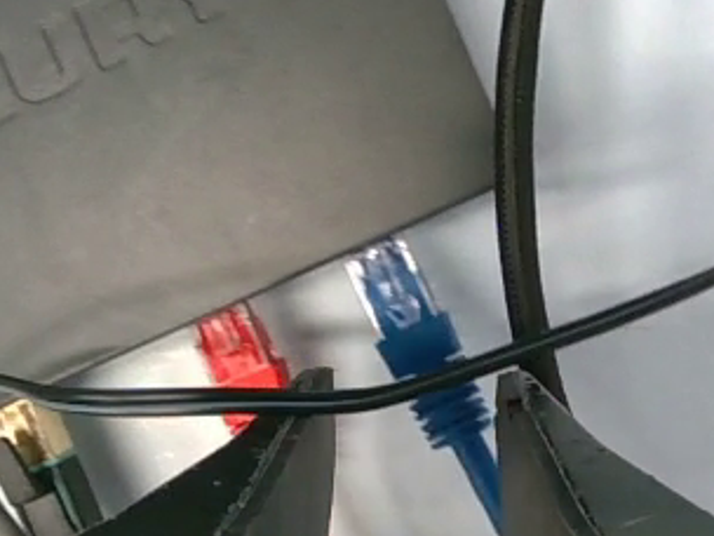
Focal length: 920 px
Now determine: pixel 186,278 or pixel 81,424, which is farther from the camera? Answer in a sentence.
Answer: As for pixel 186,278 and pixel 81,424, the farther away is pixel 81,424.
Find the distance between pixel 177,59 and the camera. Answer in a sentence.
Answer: The z-distance from the camera to pixel 177,59 is 6.2 in.
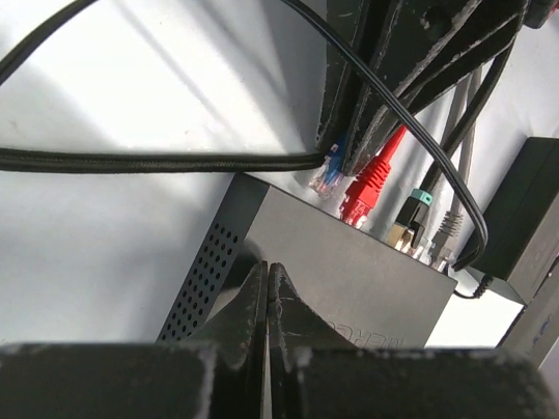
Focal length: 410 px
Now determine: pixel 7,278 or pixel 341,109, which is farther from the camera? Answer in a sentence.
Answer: As for pixel 7,278 and pixel 341,109, the farther away is pixel 341,109.
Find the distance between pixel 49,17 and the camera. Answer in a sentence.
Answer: The z-distance from the camera to pixel 49,17 is 4.7 in.
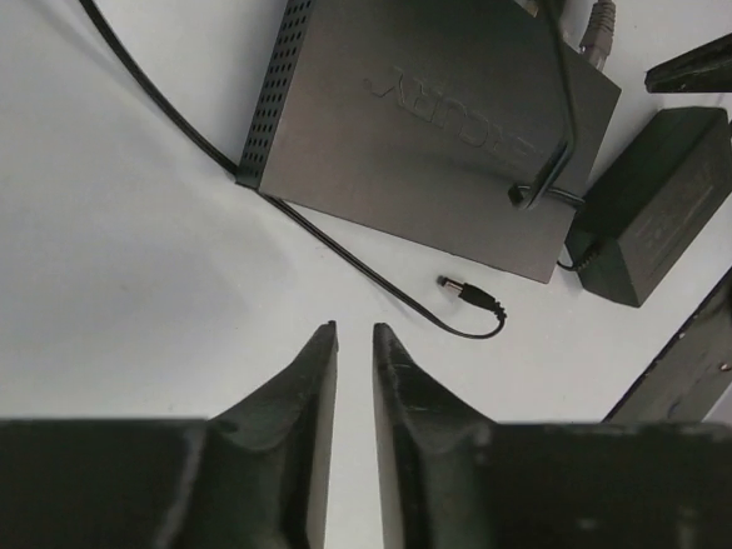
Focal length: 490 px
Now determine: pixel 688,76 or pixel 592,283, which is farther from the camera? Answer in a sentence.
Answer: As for pixel 688,76 and pixel 592,283, the farther away is pixel 592,283.
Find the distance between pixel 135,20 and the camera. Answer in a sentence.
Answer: The z-distance from the camera to pixel 135,20 is 5.8 in.
